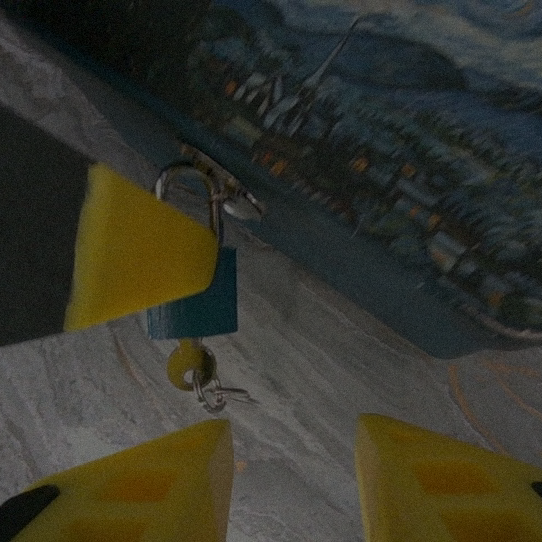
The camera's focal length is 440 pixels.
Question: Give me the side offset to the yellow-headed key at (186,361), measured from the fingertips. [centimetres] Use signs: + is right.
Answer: -2.6

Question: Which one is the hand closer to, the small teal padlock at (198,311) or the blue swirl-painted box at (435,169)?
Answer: small teal padlock

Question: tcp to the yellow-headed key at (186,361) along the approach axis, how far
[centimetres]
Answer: 1.9

